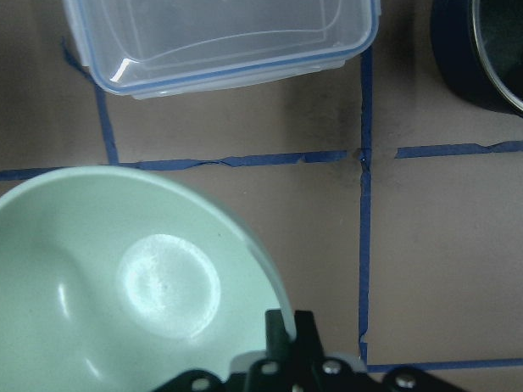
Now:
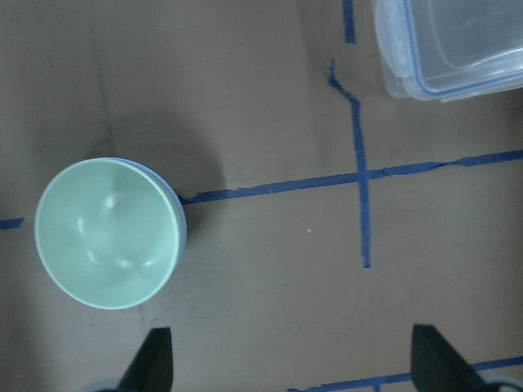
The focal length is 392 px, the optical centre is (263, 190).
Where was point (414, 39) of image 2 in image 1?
[87, 22]
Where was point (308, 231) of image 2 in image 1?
hidden
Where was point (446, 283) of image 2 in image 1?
hidden
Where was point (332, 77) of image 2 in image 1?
[68, 55]
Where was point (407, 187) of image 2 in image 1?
hidden
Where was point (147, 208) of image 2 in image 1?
out of view
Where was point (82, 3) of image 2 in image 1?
out of view
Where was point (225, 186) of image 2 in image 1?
out of view
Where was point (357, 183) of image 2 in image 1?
hidden
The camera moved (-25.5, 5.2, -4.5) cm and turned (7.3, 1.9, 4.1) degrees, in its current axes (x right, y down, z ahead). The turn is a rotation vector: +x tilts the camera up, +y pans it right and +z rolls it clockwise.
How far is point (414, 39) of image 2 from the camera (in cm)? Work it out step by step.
In image 1: (87, 22)
Lens distortion: small
Without the rotation = (87, 22) rotated by (-7.3, -1.9, -4.1) degrees = (70, 89)
Shift in x = 70 − 414 = -344 px
Pixels from centre = 70 − 263 = -193 px
Depth = (focal length × move right − pixels from centre × move ahead) / shift = (392 × (-25.5) − (-193) × (-4.5)) / (-344) = (-9996 − 868.5) / (-344) = -10864.5 / (-344) = 31.6 cm
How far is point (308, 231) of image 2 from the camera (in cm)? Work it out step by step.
In image 1: hidden, so can't triangulate
Depth ≈ 41.6 cm
